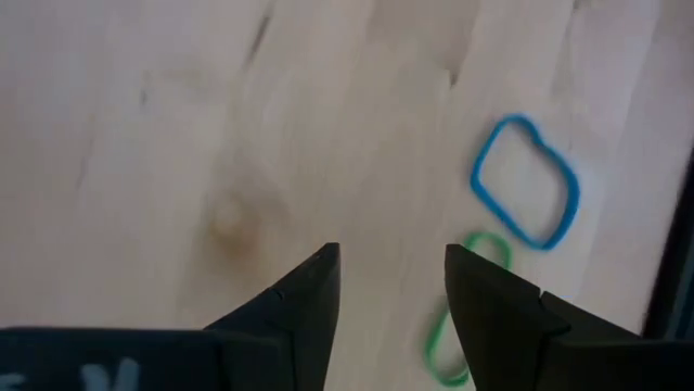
Out of the point at (411, 336) and the point at (177, 43), which one is the farther away?
[1] the point at (177, 43)
[2] the point at (411, 336)
2
Estimate how far the point at (177, 43) lies from the point at (218, 221) in the physical scene.
[1] 13.9 centimetres
[2] 51.3 centimetres
[3] 26.7 centimetres
[4] 7.2 centimetres
4
Is the point at (218, 221) less than 20 centimetres from the camera?
[1] Yes
[2] No
1
Find the depth of the point at (279, 159).
[1] 14.7 centimetres
[2] 32.9 centimetres
[3] 49.3 centimetres
[4] 22.0 centimetres
1
Work out how far the point at (390, 308) is from the camera's viewpoint.
[1] 15.8 centimetres
[2] 28.2 centimetres
1
Can you tell how far the point at (323, 96) is from the camera?
[1] 14.9 centimetres
[2] 8.6 centimetres
1
